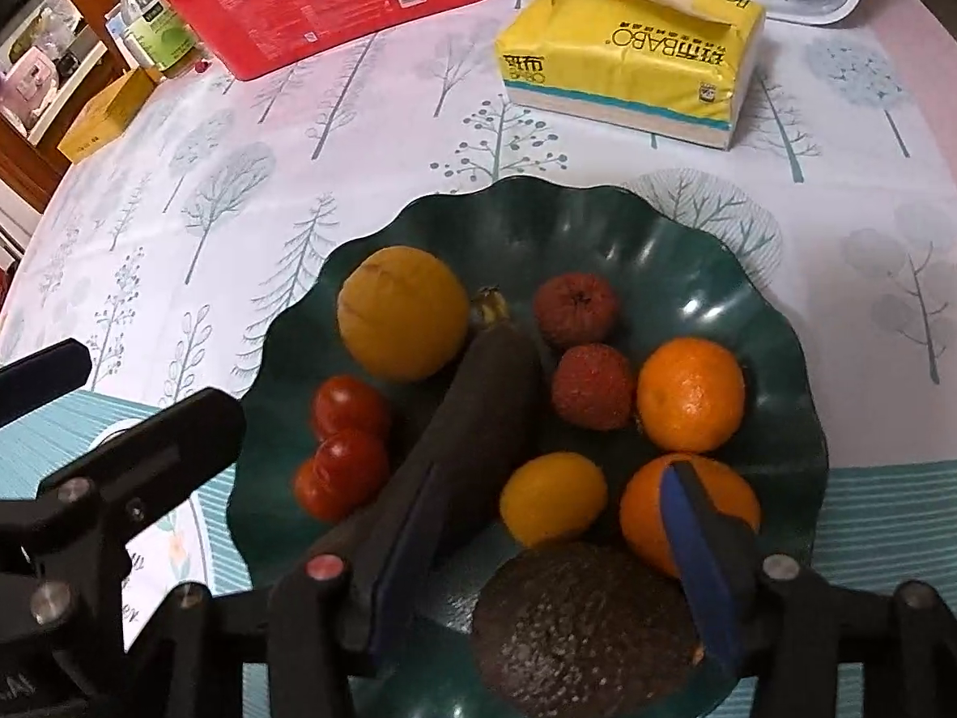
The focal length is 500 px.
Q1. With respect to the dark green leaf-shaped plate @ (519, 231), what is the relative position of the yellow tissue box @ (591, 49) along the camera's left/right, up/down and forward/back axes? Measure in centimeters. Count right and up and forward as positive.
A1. 3.4, 9.7, 0.2

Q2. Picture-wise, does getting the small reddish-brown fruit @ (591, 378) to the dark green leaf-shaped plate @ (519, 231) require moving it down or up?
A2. up

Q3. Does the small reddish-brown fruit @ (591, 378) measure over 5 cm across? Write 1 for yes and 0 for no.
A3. 0

